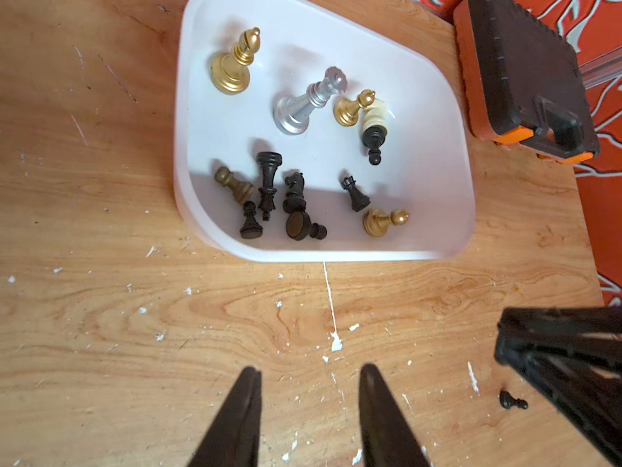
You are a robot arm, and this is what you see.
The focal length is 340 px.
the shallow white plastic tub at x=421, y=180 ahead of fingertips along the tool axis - 9.2 inches.
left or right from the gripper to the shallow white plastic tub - Right.
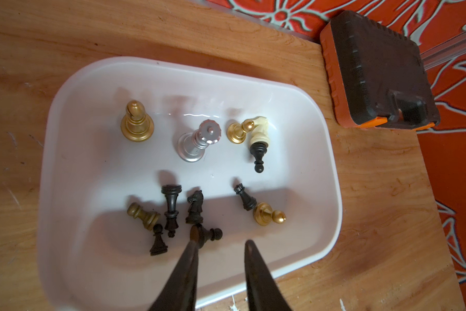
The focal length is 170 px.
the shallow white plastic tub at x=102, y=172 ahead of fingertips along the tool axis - 2.8 inches.
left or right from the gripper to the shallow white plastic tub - Left.
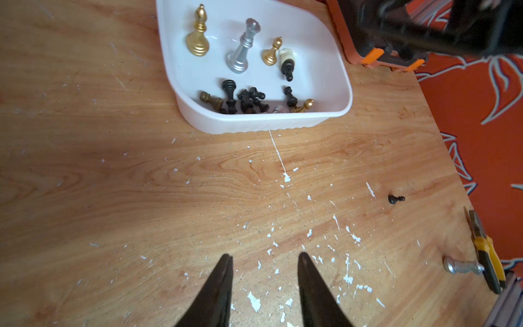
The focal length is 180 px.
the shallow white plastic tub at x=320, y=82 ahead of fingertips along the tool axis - 10.6 inches.
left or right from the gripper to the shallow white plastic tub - Right.
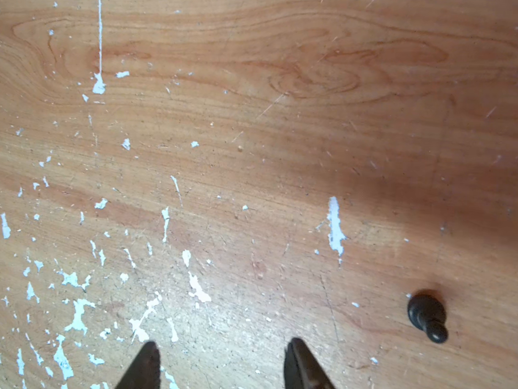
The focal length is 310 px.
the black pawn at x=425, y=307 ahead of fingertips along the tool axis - 1.7 inches.
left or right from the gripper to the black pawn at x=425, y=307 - Right.
